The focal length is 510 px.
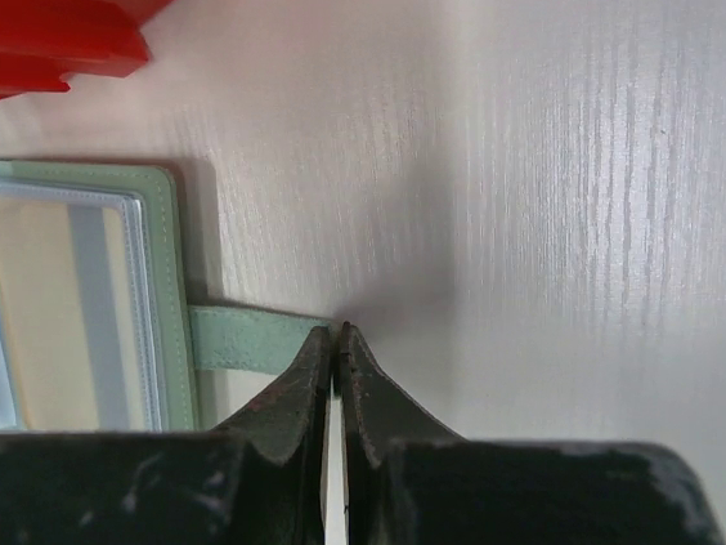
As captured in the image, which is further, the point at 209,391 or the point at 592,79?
the point at 209,391

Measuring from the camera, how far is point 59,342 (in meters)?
0.169

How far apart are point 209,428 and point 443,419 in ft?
0.263

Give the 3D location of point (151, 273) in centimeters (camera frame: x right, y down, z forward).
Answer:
(-6.5, 0.0, 15.3)

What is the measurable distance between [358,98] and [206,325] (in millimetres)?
83

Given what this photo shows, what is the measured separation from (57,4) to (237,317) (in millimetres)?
92

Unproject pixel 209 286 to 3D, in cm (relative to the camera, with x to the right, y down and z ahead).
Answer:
(-4.8, 0.4, 15.6)

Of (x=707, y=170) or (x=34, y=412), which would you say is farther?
(x=34, y=412)

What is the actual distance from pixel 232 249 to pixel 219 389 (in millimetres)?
49

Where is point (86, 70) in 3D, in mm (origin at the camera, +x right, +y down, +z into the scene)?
(-70, -51, 124)

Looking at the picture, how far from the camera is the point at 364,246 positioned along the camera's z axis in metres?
0.142

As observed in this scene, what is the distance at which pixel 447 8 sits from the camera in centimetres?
12.0

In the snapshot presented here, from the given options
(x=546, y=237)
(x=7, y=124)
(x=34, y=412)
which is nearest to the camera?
(x=546, y=237)

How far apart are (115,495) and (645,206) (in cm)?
12.9

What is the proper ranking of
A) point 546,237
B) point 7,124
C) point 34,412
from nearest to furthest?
point 546,237 → point 7,124 → point 34,412

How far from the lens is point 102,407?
6.83 inches

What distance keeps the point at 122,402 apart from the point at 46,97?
10.1 cm

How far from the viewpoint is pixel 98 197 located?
0.485 feet

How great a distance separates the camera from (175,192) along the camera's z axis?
0.486 feet

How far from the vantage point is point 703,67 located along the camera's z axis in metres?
0.113

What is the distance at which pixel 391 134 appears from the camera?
0.132 meters

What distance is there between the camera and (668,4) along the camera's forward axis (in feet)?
0.363
